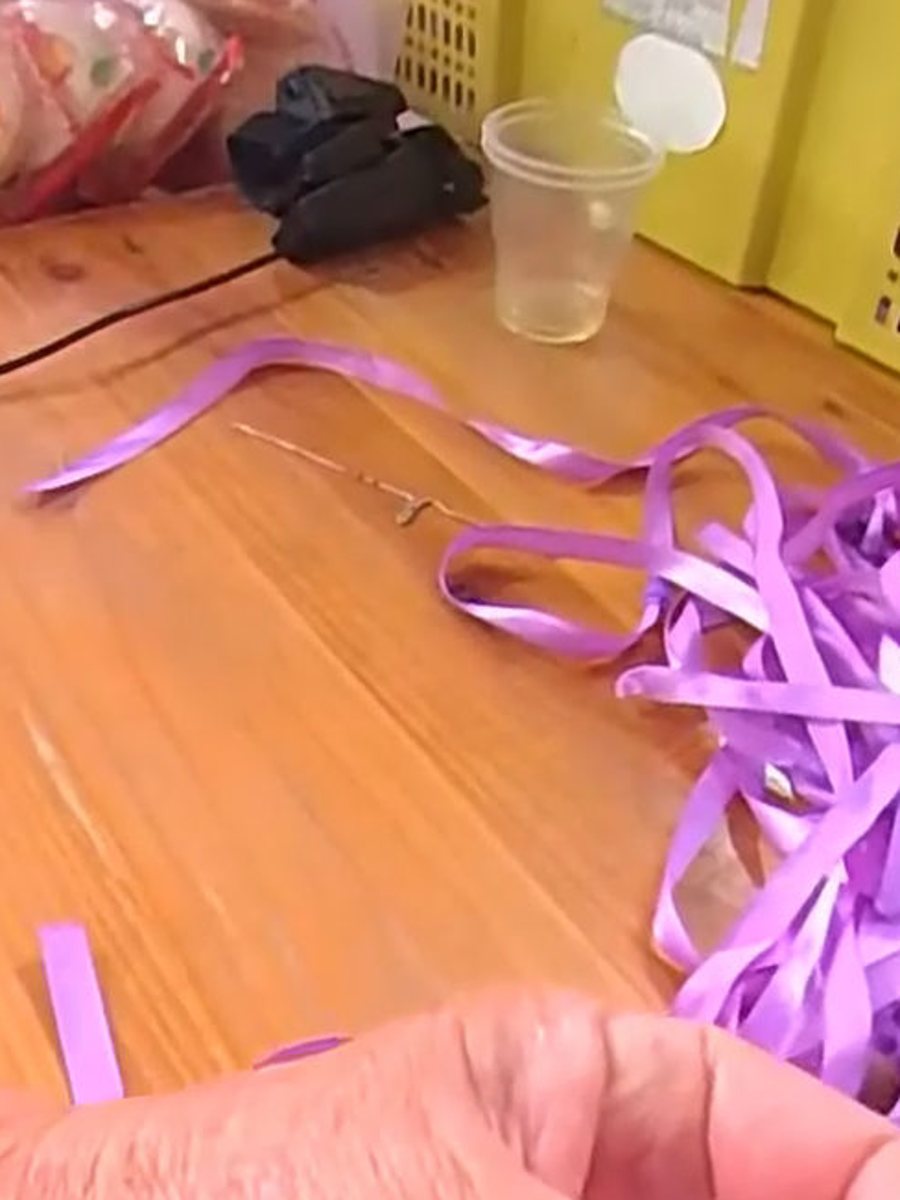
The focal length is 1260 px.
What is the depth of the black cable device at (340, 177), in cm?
56.4
